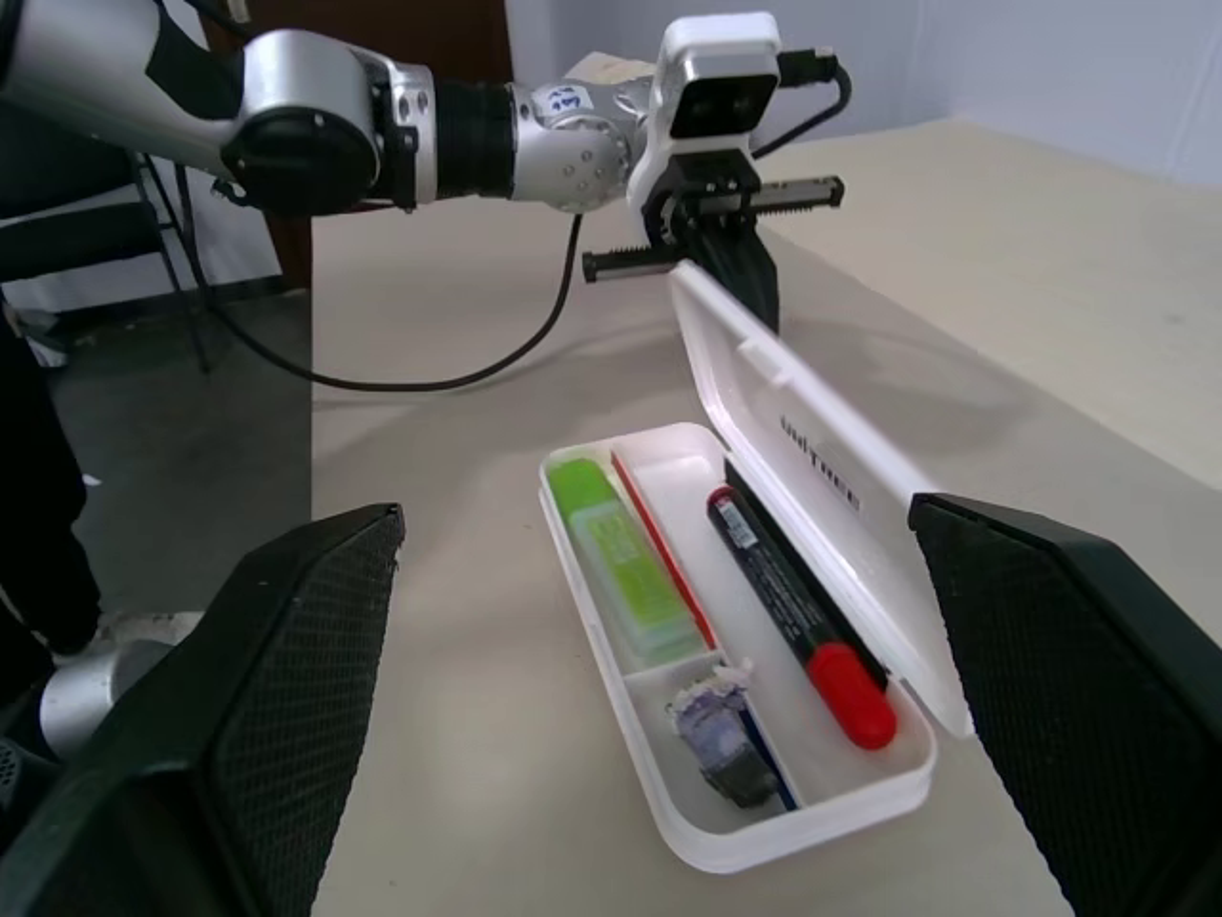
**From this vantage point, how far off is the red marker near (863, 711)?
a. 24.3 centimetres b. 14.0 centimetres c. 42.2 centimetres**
a

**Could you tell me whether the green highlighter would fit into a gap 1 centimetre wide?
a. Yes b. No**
b

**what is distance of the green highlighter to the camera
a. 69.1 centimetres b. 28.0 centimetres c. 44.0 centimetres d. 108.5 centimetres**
b

